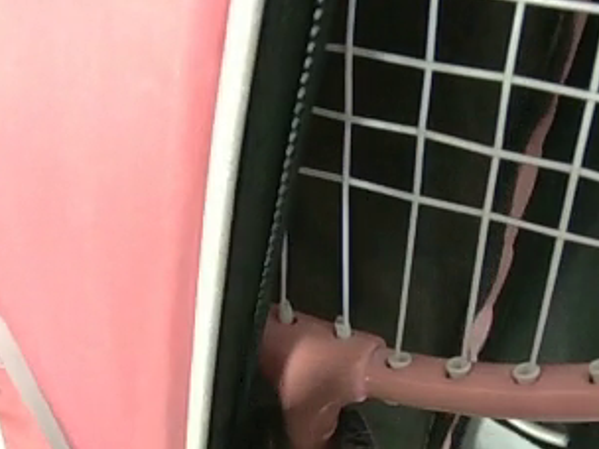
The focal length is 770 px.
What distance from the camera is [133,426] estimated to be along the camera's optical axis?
12.5cm

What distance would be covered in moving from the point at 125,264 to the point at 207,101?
0.03 metres

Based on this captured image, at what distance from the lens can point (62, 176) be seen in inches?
4.80

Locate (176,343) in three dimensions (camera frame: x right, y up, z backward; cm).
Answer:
(-1.9, -1.8, -11.6)

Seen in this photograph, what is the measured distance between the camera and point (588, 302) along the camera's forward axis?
0.19 metres

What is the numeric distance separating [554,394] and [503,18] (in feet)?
0.25

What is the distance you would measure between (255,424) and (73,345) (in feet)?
0.11

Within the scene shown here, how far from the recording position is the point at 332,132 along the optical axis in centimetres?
17.3

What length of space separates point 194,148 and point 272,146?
0.01 m

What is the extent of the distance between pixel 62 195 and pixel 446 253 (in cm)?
8.3

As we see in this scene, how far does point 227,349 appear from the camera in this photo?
11.3cm

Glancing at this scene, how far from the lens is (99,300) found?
123mm

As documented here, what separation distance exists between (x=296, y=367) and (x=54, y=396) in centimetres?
4.5

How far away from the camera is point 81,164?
0.389 feet

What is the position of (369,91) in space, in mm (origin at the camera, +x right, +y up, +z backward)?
(15, 28, -170)

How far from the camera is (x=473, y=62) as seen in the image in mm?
164

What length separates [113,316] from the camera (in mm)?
122

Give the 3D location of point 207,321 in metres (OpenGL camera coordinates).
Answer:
(-0.013, -0.014, -0.111)
